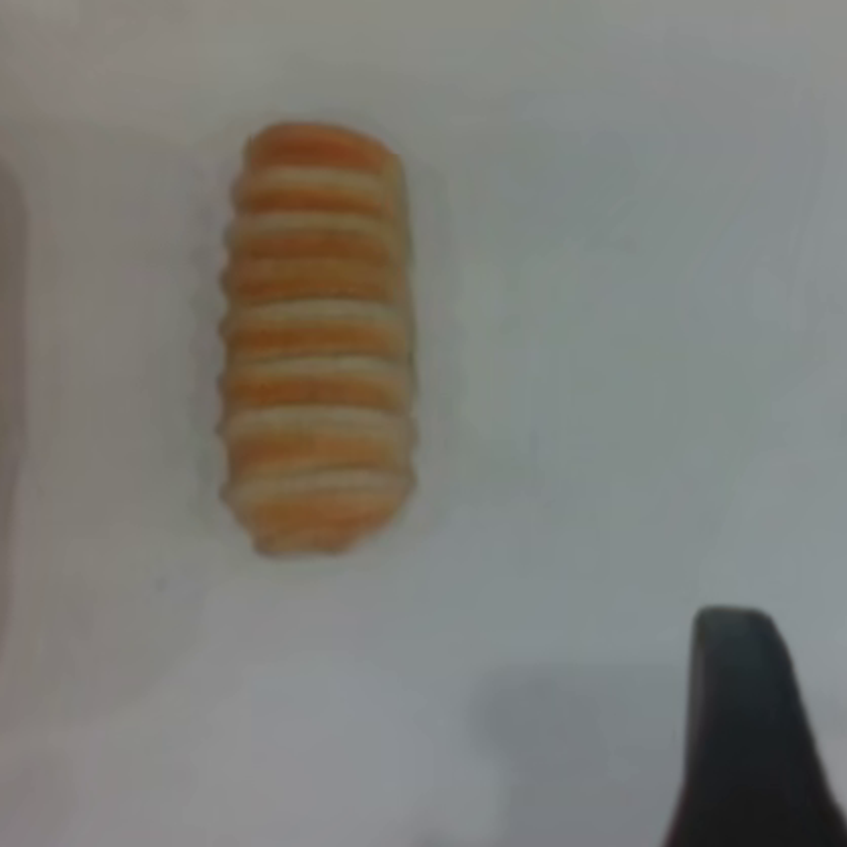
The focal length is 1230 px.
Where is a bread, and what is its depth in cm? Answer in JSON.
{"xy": [319, 337], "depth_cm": 39.1}
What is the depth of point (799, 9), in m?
0.491
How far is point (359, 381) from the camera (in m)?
0.389
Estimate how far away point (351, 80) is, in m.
0.464
